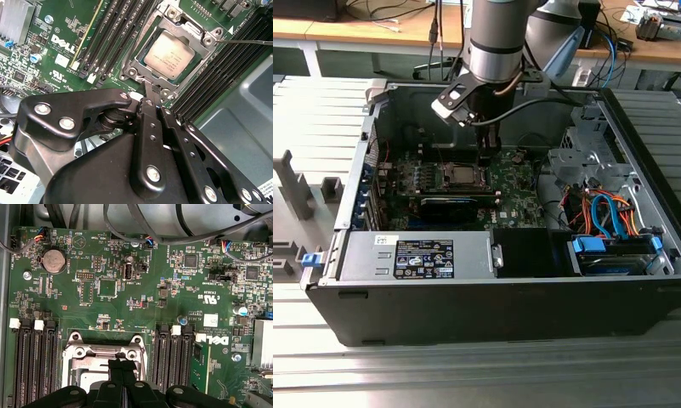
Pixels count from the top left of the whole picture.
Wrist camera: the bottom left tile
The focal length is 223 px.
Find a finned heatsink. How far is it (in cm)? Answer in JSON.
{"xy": [271, 342], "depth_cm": 19.3}
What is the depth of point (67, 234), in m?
0.199
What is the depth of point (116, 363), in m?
0.142
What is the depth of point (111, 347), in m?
0.196
